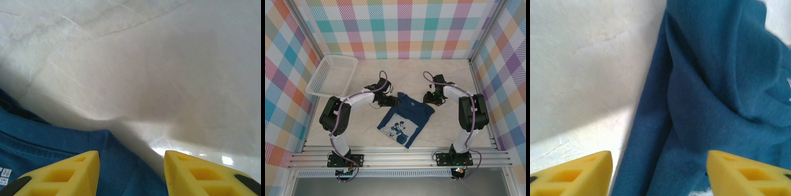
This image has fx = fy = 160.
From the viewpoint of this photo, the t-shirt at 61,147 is 0.115 m away.
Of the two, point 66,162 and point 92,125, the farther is point 92,125.
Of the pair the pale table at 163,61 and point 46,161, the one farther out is point 46,161.
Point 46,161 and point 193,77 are 0.115 m apart.
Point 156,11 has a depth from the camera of 0.088 m.
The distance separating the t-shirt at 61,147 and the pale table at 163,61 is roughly 0.092 m.
